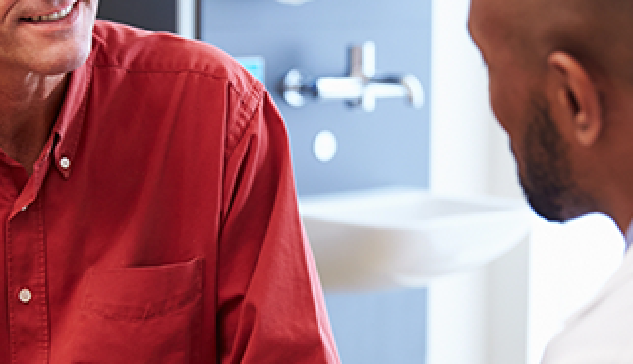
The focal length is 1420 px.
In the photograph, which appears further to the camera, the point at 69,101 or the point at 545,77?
the point at 69,101

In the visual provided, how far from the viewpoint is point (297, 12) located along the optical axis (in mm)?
2800

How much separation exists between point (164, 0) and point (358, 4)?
1.45 ft

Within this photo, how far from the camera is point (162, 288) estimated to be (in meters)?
1.40

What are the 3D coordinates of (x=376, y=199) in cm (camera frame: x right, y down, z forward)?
(12, 4, 288)

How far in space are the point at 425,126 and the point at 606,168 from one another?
7.21 feet

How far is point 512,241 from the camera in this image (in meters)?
2.71

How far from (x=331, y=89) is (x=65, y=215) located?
141 cm

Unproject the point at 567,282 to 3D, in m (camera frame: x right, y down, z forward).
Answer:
(0.54, 0.22, 3.06)

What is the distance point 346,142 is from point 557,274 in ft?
1.88

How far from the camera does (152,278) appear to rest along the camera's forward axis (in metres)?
1.39

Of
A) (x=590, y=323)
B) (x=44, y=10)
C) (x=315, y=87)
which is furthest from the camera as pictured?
(x=315, y=87)

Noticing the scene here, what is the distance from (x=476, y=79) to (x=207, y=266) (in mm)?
1863

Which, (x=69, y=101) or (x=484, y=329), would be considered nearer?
(x=69, y=101)

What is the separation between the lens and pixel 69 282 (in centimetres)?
141

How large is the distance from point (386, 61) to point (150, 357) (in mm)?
1673

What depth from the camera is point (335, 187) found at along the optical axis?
2.90 meters

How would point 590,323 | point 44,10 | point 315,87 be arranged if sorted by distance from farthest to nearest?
1. point 315,87
2. point 44,10
3. point 590,323

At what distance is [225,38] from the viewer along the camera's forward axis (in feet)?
8.82

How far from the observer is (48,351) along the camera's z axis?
139cm

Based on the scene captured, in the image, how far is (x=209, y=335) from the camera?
1.43 meters

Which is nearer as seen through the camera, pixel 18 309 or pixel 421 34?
pixel 18 309

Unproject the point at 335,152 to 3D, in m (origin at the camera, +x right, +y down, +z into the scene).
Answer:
(0.04, -0.06, 2.88)
